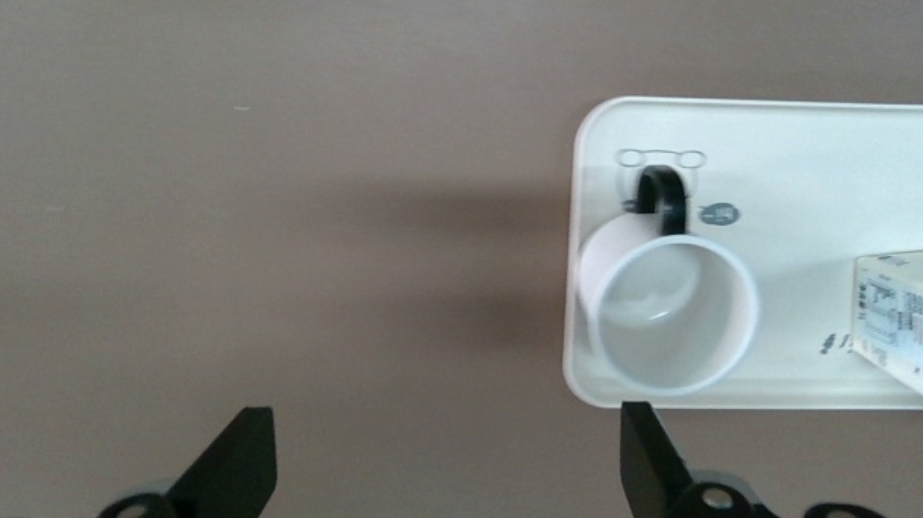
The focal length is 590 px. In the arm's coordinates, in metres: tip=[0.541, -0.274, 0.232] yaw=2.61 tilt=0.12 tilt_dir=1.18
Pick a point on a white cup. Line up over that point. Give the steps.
White cup: at (670, 302)
Going straight down, the gripper lands at: (467, 213)
Error right in the picture ≈ 0.143 m
Error up in the picture ≈ -0.066 m
Picture right, in the arm's axes = (cos(yaw), sin(yaw)) = (cos(2.61), sin(2.61)) = (-0.862, 0.507)
Picture up, in the arm's axes = (-sin(yaw), cos(yaw)) = (-0.507, -0.862)
Move = error right × picture right + error up × picture up = 0.143 × (-0.862, 0.507) + (-0.066) × (-0.507, -0.862) = (-0.090, 0.129) m
Target = tip + move = (0.541, -0.274) + (-0.090, 0.129) = (0.451, -0.145) m
Length of the move = √((-0.090)² + 0.129²) = 0.157 m
Lined up already (within 0.02 m)? 0.157 ≥ 0.02, so no
